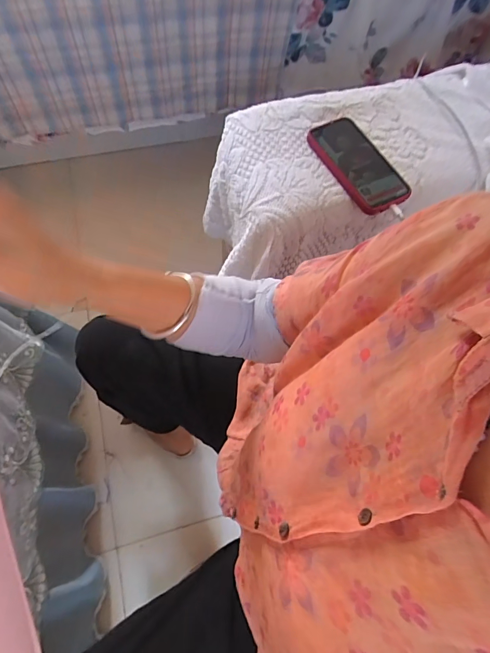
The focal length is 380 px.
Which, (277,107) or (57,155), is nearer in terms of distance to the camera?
(277,107)

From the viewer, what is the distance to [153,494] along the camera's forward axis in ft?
2.85

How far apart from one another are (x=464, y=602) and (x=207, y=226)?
0.72 m

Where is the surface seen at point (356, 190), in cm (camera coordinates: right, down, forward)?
(15.5, -18.8, 52.6)

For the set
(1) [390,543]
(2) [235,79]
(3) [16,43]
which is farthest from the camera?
(2) [235,79]

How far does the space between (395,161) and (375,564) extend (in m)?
0.54

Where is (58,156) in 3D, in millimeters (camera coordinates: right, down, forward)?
(-635, -580, 1295)

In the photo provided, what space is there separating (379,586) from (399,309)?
0.15 metres

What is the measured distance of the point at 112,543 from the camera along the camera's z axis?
2.706 ft

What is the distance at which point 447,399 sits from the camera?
201 mm

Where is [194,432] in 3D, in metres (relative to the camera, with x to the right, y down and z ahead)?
(-0.076, 0.161, 0.579)

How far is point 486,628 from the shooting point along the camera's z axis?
156 mm

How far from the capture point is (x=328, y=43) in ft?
3.29

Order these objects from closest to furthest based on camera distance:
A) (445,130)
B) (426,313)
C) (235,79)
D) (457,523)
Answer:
(457,523)
(426,313)
(445,130)
(235,79)

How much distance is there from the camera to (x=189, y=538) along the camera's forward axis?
0.84 m

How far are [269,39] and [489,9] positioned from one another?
595 millimetres

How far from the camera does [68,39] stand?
80.1 cm

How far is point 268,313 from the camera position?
37.2cm

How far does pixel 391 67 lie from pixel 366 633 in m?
1.29

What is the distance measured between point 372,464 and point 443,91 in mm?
696

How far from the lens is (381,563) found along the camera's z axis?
0.667 ft

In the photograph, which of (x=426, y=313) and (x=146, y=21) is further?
(x=146, y=21)

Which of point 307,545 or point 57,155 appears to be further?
point 57,155
